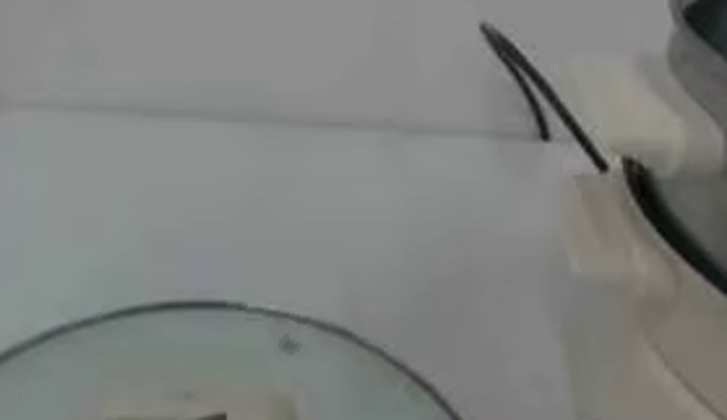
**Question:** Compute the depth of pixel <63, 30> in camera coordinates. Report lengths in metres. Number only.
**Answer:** 0.647

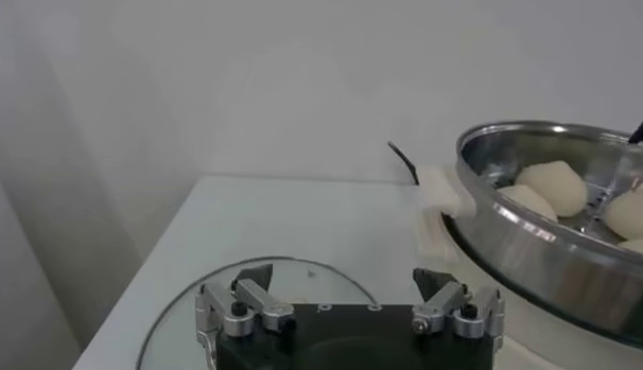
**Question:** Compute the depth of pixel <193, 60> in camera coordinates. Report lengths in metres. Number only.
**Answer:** 0.612

